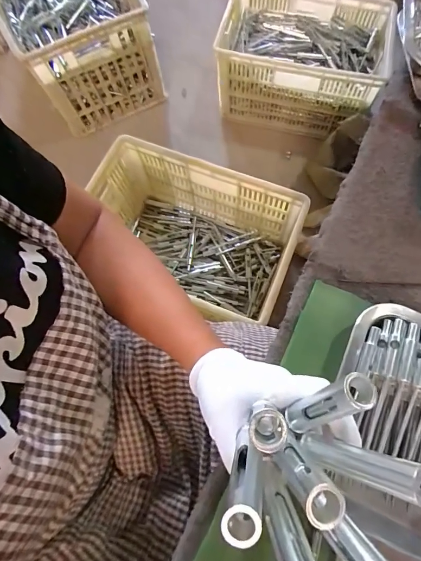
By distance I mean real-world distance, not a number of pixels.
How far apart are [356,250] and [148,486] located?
15.73 inches

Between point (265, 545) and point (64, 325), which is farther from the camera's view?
point (265, 545)

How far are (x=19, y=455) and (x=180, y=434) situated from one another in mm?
276

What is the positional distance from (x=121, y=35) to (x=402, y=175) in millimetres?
842

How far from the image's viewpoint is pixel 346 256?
0.357 m

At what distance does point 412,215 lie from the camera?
0.368 m

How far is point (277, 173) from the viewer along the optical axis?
1066mm

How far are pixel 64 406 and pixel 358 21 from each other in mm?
1245

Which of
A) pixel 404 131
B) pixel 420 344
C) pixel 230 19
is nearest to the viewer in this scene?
pixel 420 344

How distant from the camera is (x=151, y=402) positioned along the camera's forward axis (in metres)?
0.455

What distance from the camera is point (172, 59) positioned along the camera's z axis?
3.807 ft

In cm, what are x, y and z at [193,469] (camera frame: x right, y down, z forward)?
(-1.9, 24.3, 46.3)

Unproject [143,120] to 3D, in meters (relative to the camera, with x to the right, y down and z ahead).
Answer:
(-0.222, -0.544, 1.135)

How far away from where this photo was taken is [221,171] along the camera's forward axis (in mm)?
749

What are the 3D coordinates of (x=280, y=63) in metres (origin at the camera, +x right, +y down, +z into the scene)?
(0.181, -0.556, 0.821)

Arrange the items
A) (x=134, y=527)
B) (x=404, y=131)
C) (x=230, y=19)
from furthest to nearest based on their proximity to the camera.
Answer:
(x=230, y=19)
(x=134, y=527)
(x=404, y=131)

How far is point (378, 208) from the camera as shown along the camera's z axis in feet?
1.226

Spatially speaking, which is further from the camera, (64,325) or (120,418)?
(120,418)

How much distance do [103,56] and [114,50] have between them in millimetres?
33

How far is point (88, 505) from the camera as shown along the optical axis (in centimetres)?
44.7

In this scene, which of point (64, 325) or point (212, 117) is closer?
point (64, 325)

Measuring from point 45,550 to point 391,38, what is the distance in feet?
4.047

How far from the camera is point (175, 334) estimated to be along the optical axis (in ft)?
1.119
